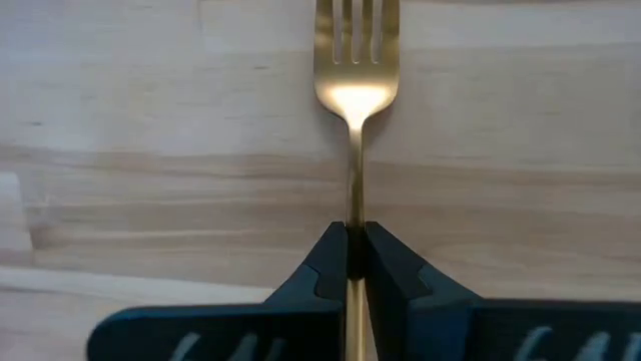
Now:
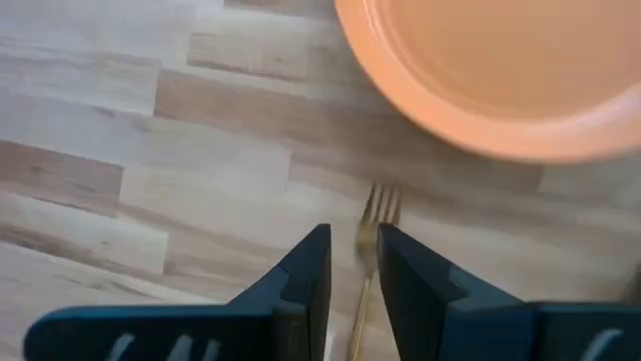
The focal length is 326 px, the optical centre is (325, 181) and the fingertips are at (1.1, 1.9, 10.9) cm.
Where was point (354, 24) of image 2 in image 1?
out of view
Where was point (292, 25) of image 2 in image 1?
out of view
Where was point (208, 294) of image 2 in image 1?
[117, 268]
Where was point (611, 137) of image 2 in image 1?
out of view
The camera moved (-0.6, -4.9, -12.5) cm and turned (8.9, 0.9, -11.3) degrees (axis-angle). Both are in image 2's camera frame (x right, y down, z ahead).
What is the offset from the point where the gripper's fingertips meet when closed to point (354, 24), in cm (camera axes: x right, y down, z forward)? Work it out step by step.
Same point in image 1: out of view, so can't triangulate
Depth ~ 20.7 cm
Right of the camera = (x - centre x) * depth / focal length = (354 - 325) * 20.7 / 326 = 1.8 cm
Down from the camera = (y - centre y) * depth / focal length = (24 - 181) * 20.7 / 326 = -10.0 cm
From the fingertips = (right, down, depth) - fingertips = (1.8, -10.0, 20.7) - (1.1, 1.9, 10.9) = (0.7, -11.9, 9.8) cm
Is that point where the fingertips would close? no
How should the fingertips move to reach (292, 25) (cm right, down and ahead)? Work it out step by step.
Same point in image 1: out of view, so can't triangulate
Depth ~ 23.8 cm
Right of the camera = (x - centre x) * depth / focal length = (292 - 325) * 23.8 / 326 = -2.4 cm
Down from the camera = (y - centre y) * depth / focal length = (25 - 181) * 23.8 / 326 = -11.4 cm
From the fingertips = (right, down, depth) - fingertips = (-2.4, -11.4, 23.8) - (1.1, 1.9, 10.9) = (-3.5, -13.3, 12.9) cm
Is that point where the fingertips would close? no
